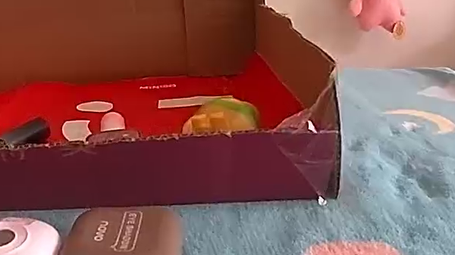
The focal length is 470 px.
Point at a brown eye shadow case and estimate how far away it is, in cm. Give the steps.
Position in the image: (120, 253)
Endpoints: (61, 252), (181, 252)
Span in pixels = 181 − 61 = 120 px
Physical span ≈ 4.7 cm
Depth = focal length × physical span / span in pixels = 470 × 4.7 / 120 = 18.4 cm
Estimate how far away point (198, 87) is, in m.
0.43
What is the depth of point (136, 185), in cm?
23.1
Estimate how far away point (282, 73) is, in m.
0.33
